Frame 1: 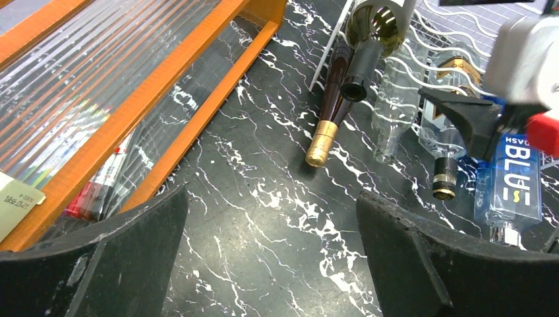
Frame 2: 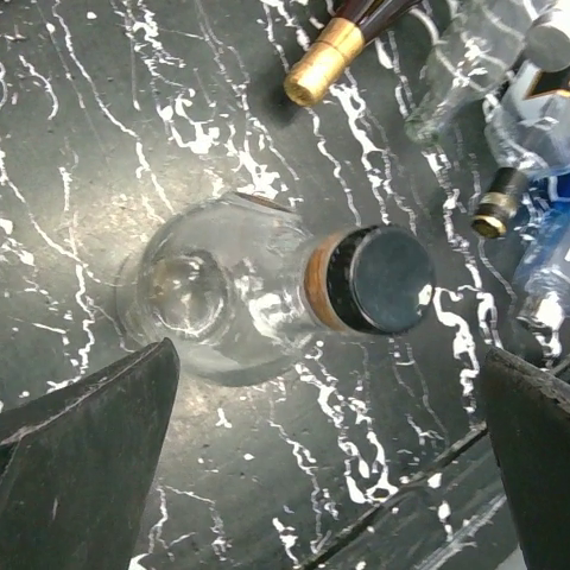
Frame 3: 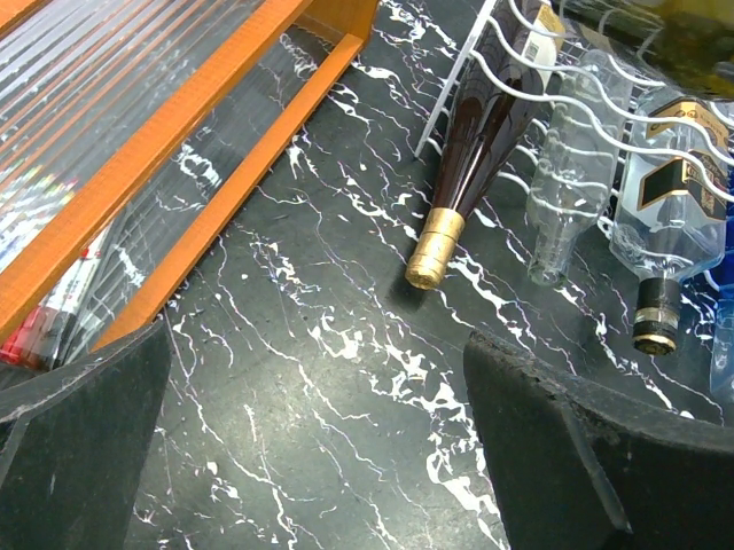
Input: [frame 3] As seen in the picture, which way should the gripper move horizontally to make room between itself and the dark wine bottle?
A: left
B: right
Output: A: left
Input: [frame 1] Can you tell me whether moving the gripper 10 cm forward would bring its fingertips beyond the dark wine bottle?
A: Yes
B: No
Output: B: No
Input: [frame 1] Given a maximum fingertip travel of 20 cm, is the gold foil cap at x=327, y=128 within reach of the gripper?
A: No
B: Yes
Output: A: No
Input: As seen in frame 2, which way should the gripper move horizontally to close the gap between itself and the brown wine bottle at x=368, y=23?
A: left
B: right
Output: B: right
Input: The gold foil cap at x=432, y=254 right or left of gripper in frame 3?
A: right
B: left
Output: A: right
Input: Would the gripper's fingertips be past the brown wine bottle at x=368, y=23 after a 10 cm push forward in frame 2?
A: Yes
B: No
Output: B: No
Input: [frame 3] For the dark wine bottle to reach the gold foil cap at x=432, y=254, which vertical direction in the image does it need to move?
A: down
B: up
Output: A: down
